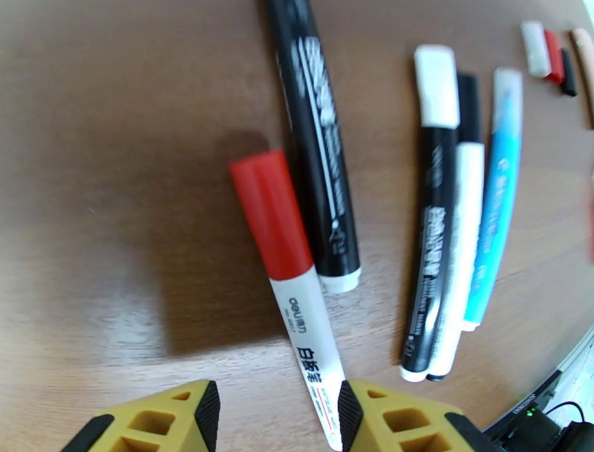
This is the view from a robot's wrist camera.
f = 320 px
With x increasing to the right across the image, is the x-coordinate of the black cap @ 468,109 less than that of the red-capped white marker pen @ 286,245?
no
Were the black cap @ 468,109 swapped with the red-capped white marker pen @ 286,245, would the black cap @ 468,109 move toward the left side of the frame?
yes
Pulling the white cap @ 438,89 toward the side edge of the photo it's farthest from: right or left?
left
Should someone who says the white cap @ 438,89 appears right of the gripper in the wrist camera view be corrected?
no
